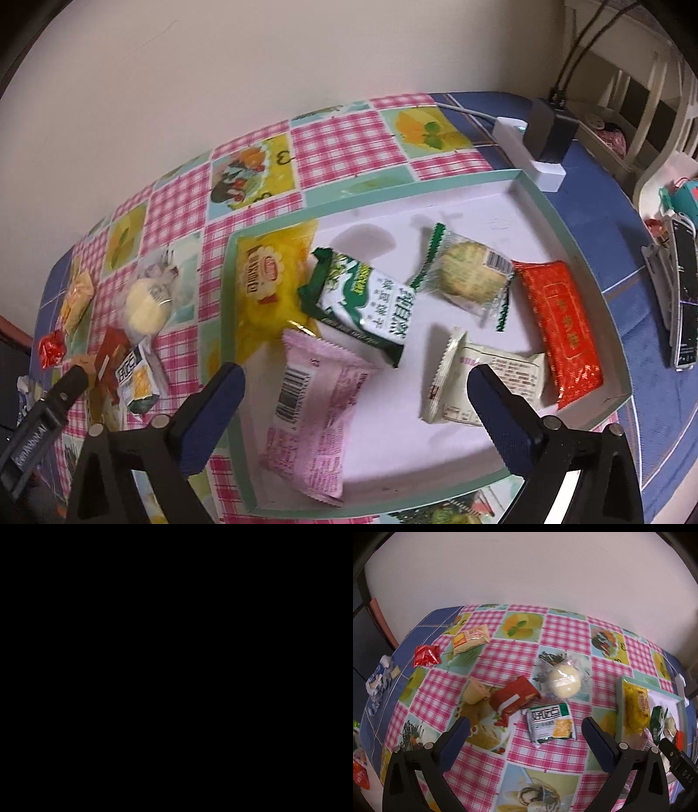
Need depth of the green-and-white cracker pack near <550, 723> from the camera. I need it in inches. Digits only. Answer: 7
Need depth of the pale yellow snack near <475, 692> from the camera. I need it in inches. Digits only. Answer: 8
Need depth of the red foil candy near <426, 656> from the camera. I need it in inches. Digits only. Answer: 10
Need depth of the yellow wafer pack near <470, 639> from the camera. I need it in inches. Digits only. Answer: 11
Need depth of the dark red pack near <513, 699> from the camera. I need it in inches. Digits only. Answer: 8
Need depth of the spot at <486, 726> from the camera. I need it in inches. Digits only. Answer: 8
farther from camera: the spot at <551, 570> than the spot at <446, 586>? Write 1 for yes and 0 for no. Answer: 0
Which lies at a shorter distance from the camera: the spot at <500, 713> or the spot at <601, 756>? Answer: spot at <601, 756>
